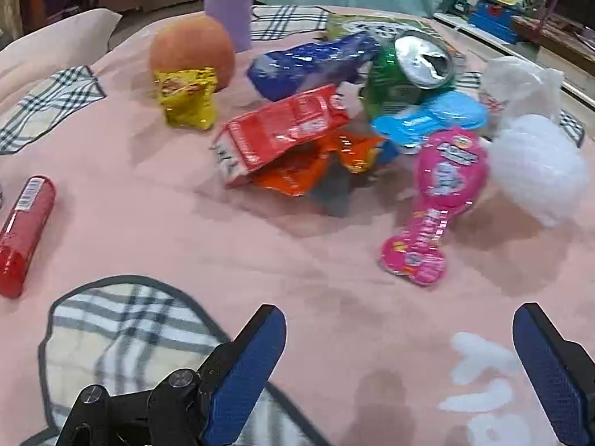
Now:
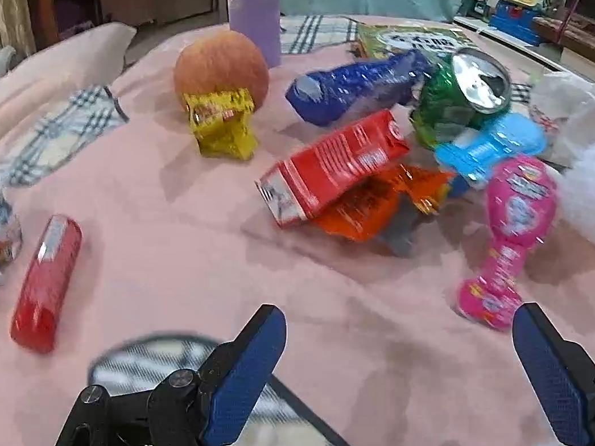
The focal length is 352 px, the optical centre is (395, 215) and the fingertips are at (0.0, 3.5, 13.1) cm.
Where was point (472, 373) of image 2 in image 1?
[392, 324]
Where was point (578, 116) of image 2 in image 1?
[522, 96]
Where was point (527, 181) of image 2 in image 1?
[458, 149]
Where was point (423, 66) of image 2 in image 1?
[369, 46]
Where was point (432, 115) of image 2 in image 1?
[377, 93]
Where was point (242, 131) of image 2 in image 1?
[205, 104]
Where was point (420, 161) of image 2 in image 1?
[359, 130]
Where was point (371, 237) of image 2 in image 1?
[305, 194]
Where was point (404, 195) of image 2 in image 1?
[333, 155]
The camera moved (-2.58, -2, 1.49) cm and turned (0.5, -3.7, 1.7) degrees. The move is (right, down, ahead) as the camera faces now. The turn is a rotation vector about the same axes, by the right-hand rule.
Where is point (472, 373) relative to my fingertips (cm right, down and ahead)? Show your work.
Same point in image 1: (392, 324)
Lens distortion: too large to triangulate
Depth ≈ 15.0 cm
Right of the camera ≈ 3.6 cm
Down from the camera ≈ 7.4 cm
Offset = (right, down, depth) - fingertips = (3.6, 7.4, 15.0) - (0.0, 3.5, 13.1) = (3.6, 3.9, 1.9) cm
Between the fingers? no
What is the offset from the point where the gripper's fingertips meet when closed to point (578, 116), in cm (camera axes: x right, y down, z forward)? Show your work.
Same point in image 1: (522, 96)
Lens distortion: too large to triangulate
Depth ≈ 24.0 cm
Right of the camera ≈ 14.3 cm
Down from the camera ≈ -7.7 cm
Offset = (right, down, depth) - fingertips = (14.3, -7.7, 24.0) - (0.0, 3.5, 13.1) = (14.3, -11.2, 10.9) cm
Between the fingers? no
